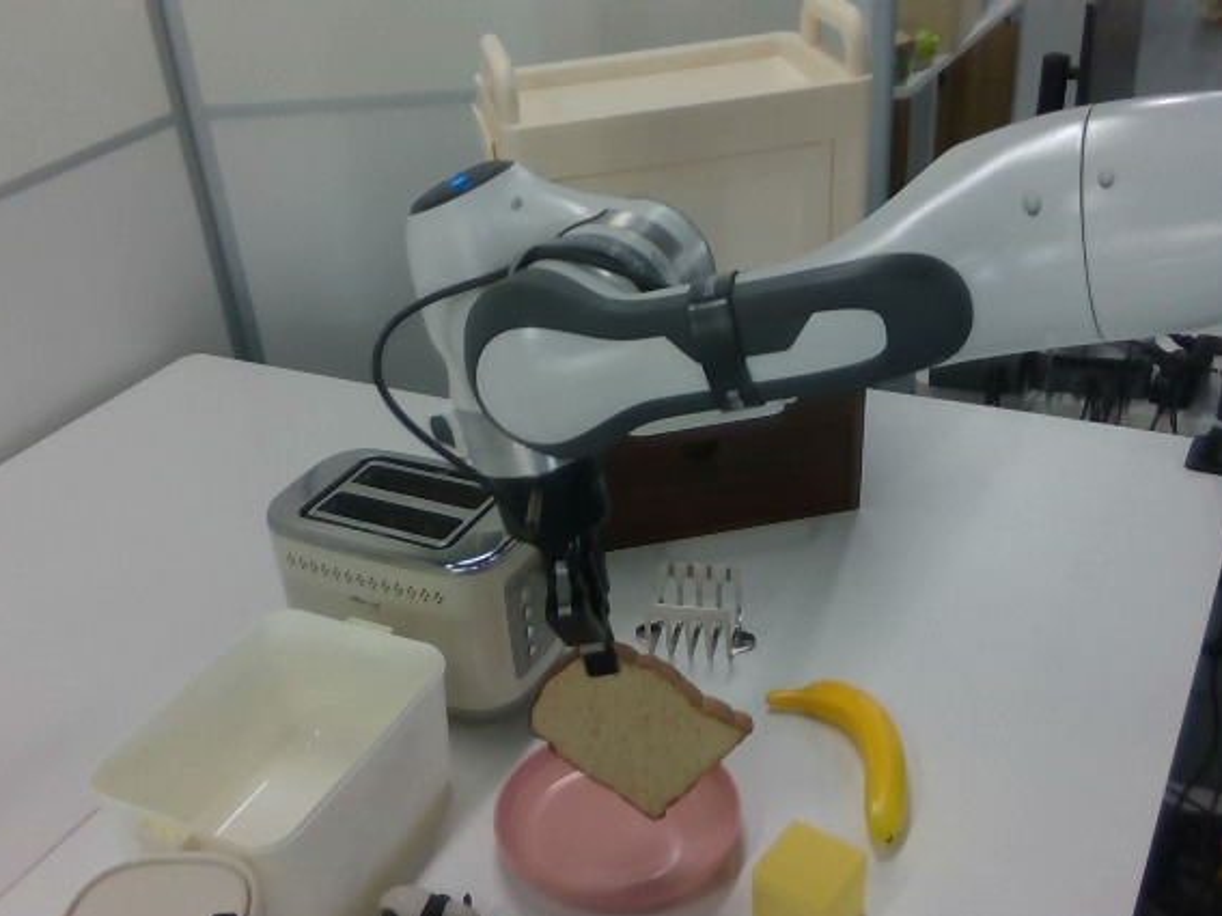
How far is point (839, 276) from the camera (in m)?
0.597
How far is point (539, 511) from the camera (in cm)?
83.5
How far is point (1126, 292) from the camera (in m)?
0.581
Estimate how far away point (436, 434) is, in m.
0.888
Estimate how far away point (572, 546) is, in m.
0.856
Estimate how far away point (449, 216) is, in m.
0.740
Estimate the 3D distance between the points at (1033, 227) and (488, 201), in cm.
29.9
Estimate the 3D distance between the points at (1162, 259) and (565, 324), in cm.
27.0
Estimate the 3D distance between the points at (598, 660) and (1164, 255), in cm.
47.2
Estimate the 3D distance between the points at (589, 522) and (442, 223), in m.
0.216
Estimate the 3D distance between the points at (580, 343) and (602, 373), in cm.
1.8
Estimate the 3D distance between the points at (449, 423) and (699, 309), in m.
0.274
